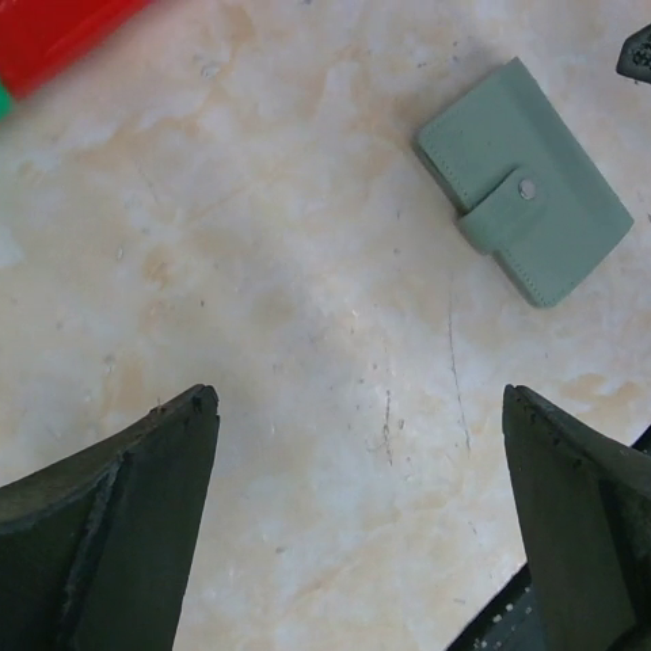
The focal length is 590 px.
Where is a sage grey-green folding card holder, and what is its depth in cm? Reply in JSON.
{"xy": [545, 220], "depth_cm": 28.3}
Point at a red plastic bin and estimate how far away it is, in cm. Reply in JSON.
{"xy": [30, 34], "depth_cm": 18.6}
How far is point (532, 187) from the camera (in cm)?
27.8
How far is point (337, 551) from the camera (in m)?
0.247
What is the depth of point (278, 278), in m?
0.249
